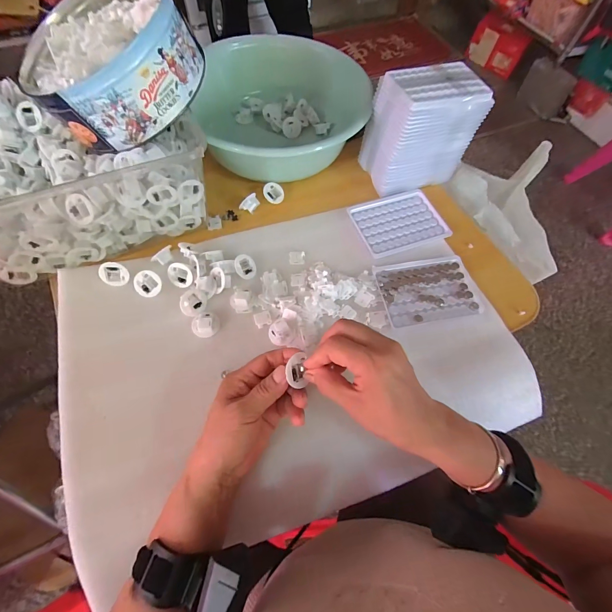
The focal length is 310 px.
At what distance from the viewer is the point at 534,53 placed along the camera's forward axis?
1.85m

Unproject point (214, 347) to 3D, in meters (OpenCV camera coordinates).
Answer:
(-0.110, 0.050, 0.374)

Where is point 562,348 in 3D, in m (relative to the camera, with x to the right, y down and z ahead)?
(1.008, 0.165, 1.223)

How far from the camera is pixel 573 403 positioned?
1116 millimetres

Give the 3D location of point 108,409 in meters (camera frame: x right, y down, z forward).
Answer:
(-0.206, 0.107, 0.324)

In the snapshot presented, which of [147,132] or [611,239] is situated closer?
[147,132]

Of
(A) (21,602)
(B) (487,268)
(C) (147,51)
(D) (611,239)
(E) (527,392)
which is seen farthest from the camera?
(D) (611,239)

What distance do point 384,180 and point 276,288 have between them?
0.25 meters

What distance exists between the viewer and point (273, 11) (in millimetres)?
1266

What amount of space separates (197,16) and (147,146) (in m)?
1.58

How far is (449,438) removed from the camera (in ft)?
0.83

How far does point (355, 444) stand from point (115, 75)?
44.4cm

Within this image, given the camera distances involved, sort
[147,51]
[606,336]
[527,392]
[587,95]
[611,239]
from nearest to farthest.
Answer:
[147,51], [527,392], [606,336], [611,239], [587,95]

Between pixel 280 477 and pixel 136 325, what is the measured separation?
24.2cm

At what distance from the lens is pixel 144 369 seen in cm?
35.5

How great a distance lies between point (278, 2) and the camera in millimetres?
1238

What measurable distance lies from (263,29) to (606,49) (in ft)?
5.87

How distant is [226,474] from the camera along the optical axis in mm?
275

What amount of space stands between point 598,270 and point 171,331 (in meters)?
1.90

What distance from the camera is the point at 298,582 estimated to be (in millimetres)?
288

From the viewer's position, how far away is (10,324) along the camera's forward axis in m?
1.14

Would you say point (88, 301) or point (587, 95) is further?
point (587, 95)

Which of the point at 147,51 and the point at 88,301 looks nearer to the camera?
the point at 147,51
